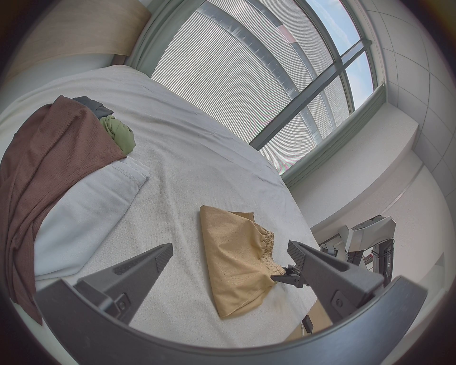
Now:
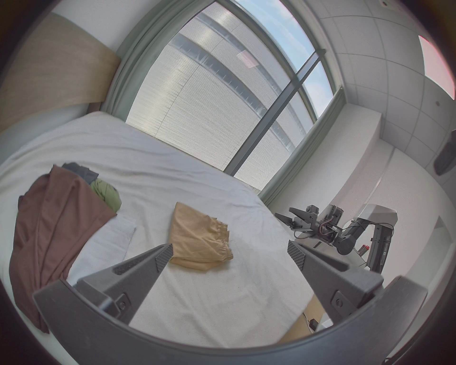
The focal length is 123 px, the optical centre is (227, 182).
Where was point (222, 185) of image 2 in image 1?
[248, 156]
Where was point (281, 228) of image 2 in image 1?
[300, 214]
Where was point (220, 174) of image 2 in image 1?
[246, 145]
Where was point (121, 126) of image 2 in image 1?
[145, 79]
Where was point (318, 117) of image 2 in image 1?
[355, 110]
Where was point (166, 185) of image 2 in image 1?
[191, 140]
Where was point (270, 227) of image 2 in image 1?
[292, 210]
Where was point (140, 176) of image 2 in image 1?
[162, 125]
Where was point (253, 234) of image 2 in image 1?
[277, 213]
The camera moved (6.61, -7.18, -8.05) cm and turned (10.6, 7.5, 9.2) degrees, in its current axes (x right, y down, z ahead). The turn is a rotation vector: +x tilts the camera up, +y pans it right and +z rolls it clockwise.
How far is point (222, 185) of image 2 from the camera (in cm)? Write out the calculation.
Match in image 1: (248, 156)
Lens distortion: small
Without the rotation = (248, 156) rotated by (-10.6, -7.5, -9.2) degrees = (229, 178)
Shift in x = 229 - 222 = 7 px, too small to triangulate
Depth ≈ 112.5 cm
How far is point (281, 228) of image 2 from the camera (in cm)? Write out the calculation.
Match in image 1: (300, 214)
Lens distortion: too large to triangulate
Depth ≈ 113.2 cm
